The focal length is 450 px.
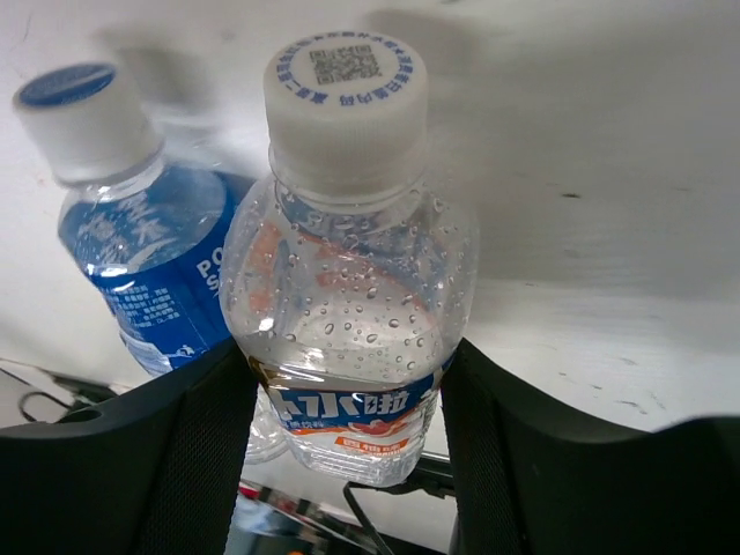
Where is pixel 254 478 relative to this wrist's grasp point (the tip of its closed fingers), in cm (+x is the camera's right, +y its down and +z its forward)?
(-23.7, 39.1, 79.9)

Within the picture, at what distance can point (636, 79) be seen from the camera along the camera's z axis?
96 mm

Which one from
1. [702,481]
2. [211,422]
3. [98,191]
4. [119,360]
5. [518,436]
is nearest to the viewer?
[702,481]

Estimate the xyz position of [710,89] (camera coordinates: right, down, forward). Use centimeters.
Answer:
(7.1, -4.1, 9.3)

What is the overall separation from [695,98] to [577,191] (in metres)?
0.034

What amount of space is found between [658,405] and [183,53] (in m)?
0.227

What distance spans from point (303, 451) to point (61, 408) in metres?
0.940

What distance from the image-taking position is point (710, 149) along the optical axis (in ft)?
0.337

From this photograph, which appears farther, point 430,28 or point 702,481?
point 430,28

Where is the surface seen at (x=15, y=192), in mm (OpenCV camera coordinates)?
(-189, -49, 238)

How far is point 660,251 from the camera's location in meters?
0.131

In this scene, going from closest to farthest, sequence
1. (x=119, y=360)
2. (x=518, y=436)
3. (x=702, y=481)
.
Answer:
(x=702, y=481), (x=518, y=436), (x=119, y=360)

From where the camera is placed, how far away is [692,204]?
0.378 feet

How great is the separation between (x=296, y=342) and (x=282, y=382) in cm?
1.4

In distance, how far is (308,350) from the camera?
0.344ft

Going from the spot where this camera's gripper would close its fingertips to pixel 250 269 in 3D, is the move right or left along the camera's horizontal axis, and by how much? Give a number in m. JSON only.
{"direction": "left", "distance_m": 0.023}

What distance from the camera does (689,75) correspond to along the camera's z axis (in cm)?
9.2

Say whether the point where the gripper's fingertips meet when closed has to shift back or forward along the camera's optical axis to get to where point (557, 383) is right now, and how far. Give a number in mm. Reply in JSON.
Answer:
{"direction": "forward", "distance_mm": 61}

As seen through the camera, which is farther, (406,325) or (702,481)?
(406,325)

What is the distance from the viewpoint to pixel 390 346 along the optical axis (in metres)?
0.103

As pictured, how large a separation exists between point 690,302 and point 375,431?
0.108 meters

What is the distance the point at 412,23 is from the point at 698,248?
0.099 m

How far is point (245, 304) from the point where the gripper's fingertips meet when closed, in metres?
0.048

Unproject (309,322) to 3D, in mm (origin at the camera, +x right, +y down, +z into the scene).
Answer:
(-14, 9, 104)

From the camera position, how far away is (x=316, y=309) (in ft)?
0.340

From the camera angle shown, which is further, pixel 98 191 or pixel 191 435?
pixel 98 191

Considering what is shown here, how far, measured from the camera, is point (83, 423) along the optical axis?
69 mm
